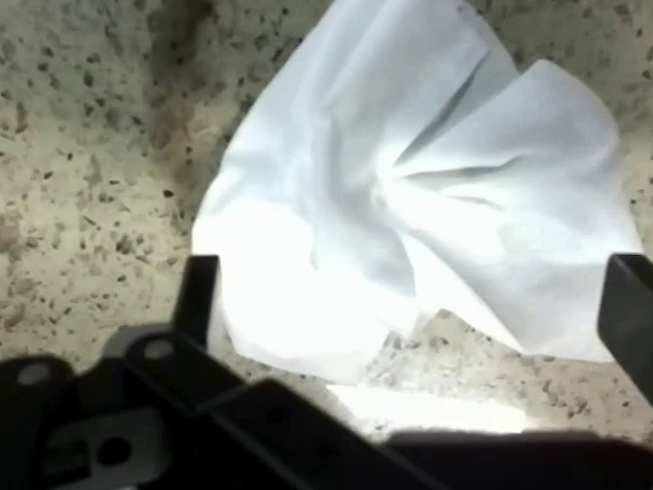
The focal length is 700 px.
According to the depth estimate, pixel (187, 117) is 19.8 cm from the camera.
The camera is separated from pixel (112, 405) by 11.1 cm.
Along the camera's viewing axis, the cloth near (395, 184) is 19.2 cm out.
